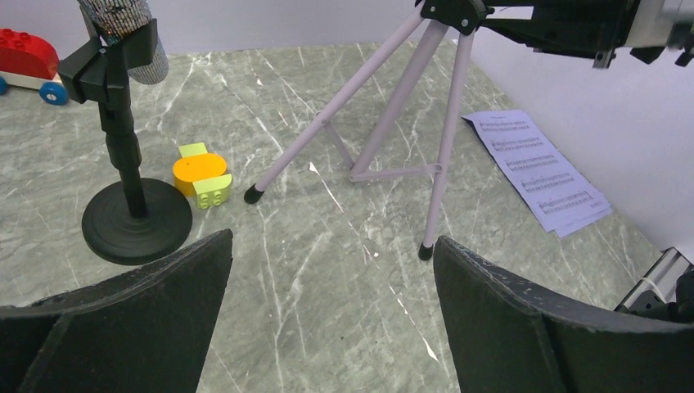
Query: Would pulling the microphone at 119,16 to the left bring it closer to the centre of the photo?
Result: no
Query: In OpenGL-style texture coordinates with v = 0 at the bottom of the image, which has the greater v, the microphone or the orange-and-green block at 203,179?
Result: the microphone
Query: If the gripper needs to reach the microphone, does it go right or left from the camera's viewpoint?
Result: left
